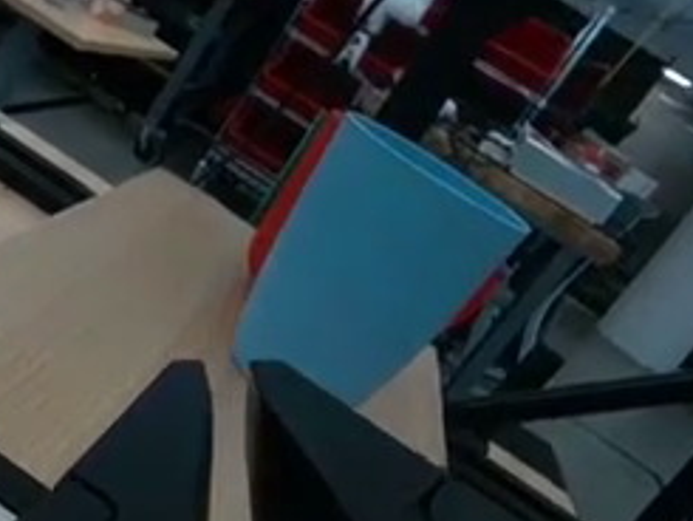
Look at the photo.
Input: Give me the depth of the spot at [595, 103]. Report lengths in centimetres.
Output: 396.8 cm
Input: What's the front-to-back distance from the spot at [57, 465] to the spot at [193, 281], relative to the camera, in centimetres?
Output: 18.8 cm
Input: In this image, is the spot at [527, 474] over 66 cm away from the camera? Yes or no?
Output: yes
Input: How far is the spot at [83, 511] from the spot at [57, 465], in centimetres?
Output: 18.5 cm
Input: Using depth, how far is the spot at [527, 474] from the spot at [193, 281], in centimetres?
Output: 62.2 cm
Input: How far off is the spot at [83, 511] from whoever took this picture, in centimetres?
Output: 6.6 cm
